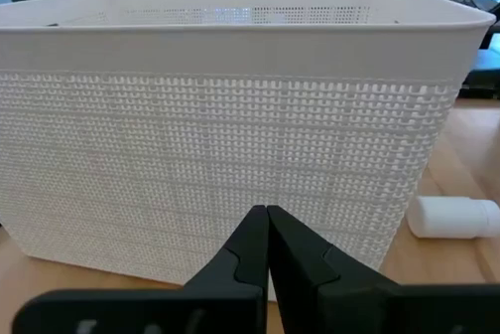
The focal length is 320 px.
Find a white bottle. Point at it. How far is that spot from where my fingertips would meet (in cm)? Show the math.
Where the fingertips would meet: at (263, 215), depth ≈ 11.0 cm
White bottle: at (443, 217), depth ≈ 29.4 cm
Forward = object depth - fingertip depth = 29.4 - 11.0 = 18.4 cm
Right of the fingertips ≈ 18.4 cm
Down from the fingertips ≈ 3.4 cm
Distance = sqrt(forward^2 + right^2 + down^2) = sqrt(18.4^2 + 18.4^2 + 3.4^2) = 26.2 cm
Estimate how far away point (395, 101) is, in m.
0.143
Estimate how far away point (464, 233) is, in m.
0.302
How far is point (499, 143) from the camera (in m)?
0.462
